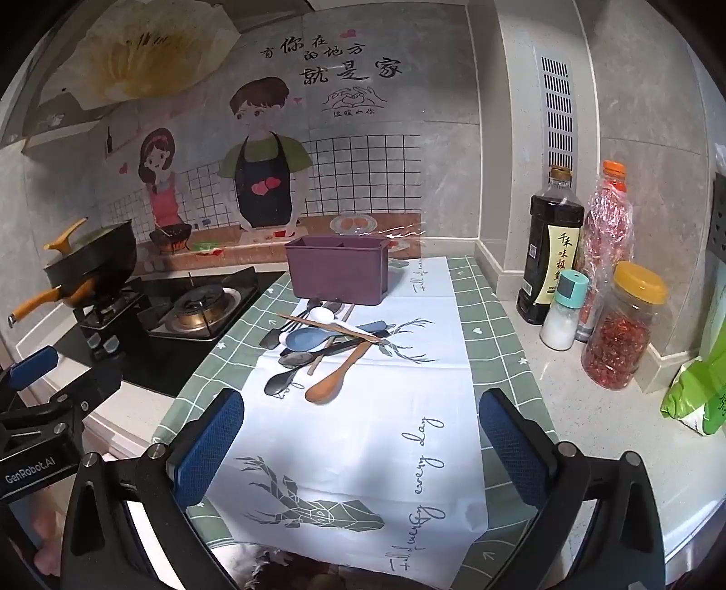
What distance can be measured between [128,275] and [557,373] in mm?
1020

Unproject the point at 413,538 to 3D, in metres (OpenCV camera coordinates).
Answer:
(0.042, 0.190, 0.170)

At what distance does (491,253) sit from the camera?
0.55m

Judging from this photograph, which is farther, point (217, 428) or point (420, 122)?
point (420, 122)

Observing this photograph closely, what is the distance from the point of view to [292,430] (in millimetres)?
285

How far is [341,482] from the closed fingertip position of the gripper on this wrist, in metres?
0.16

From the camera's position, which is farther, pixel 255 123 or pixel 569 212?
pixel 255 123

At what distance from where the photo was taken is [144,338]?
1.469ft

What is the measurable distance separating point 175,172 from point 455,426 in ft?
3.06

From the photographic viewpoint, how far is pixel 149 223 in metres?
0.73

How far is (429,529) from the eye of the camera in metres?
0.17

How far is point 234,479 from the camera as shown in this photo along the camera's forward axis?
0.22 metres

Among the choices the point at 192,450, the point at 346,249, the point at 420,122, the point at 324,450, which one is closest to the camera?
the point at 192,450

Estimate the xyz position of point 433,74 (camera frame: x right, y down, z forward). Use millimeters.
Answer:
(161, -528, 450)

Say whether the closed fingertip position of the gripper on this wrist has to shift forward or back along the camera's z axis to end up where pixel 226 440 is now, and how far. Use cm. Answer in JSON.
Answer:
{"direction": "back", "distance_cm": 4.3}

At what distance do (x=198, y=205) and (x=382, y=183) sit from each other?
540 mm

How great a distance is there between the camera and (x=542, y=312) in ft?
1.32

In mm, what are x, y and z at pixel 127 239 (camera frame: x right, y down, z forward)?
(-660, -194, 562)

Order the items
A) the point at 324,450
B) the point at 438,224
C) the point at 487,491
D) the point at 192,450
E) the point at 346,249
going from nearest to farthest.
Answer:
the point at 192,450 < the point at 487,491 < the point at 324,450 < the point at 346,249 < the point at 438,224

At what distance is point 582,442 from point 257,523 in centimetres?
35.1

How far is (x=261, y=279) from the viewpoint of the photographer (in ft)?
2.08

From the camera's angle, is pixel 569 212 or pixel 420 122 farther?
pixel 420 122

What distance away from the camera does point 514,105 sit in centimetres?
32.0

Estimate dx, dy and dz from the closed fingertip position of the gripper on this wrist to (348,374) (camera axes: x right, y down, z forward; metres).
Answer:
(-0.019, 0.050, 0.231)

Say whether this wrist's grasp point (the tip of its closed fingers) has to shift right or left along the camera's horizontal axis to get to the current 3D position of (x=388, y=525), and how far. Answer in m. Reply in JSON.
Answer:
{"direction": "right", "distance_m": 0.021}

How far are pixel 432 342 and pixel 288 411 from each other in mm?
226

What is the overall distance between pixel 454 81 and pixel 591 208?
42.2 centimetres
